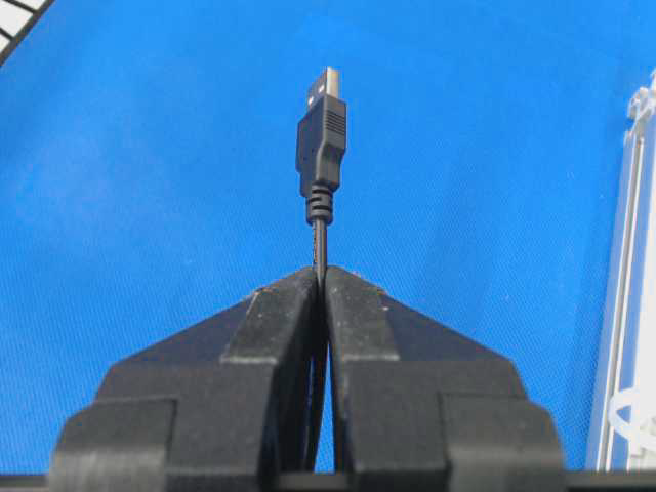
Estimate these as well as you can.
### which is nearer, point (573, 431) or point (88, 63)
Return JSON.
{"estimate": "point (573, 431)"}

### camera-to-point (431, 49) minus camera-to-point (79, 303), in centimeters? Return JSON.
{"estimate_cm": 7.7}

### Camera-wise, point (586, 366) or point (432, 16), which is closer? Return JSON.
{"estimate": "point (586, 366)"}

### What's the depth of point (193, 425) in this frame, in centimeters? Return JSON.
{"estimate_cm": 8.1}

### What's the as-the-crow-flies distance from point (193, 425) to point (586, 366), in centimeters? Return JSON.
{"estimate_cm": 20.3}

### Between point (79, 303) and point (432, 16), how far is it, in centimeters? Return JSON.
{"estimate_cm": 21.2}

